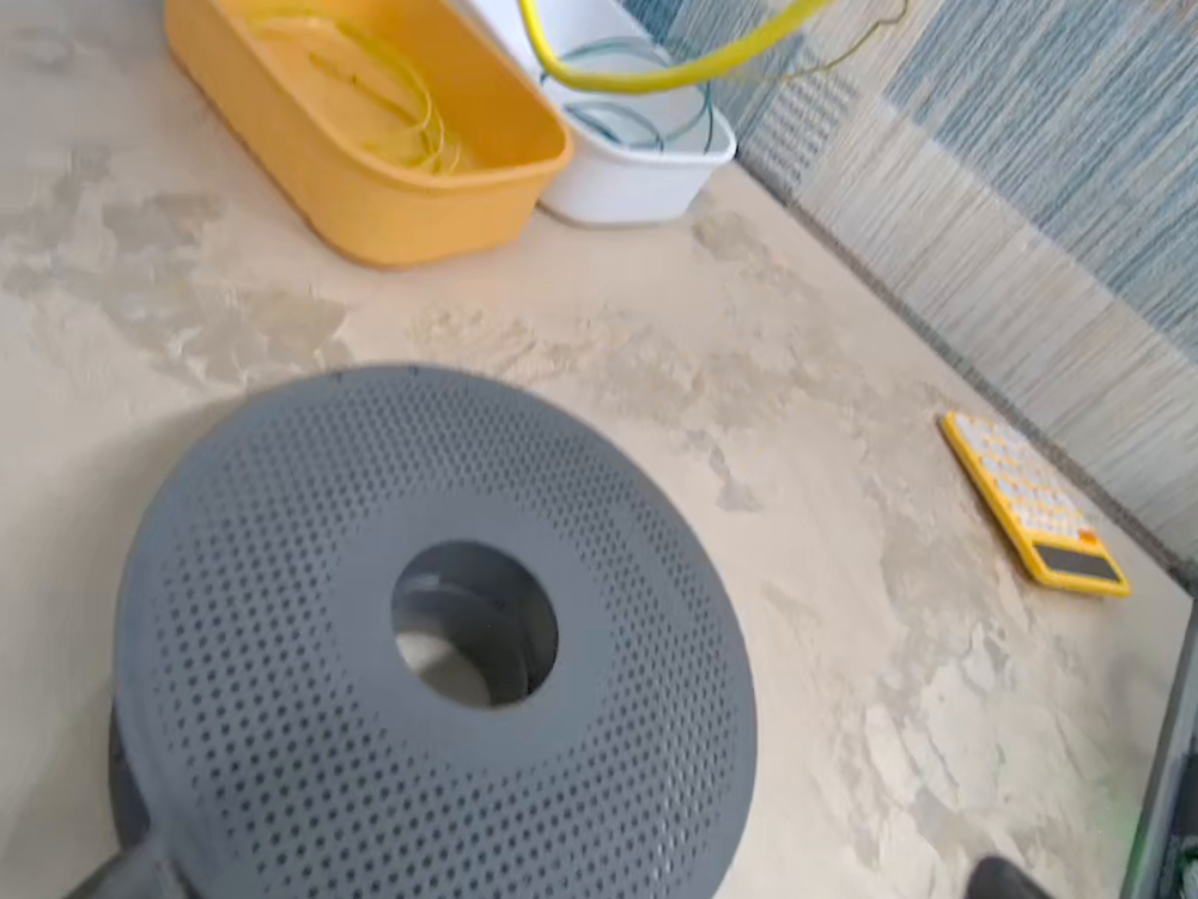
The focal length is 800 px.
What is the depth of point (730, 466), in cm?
45.9
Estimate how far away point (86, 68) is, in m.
0.439
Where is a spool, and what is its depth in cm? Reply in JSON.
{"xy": [432, 743], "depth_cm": 22.0}
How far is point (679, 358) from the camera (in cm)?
50.4
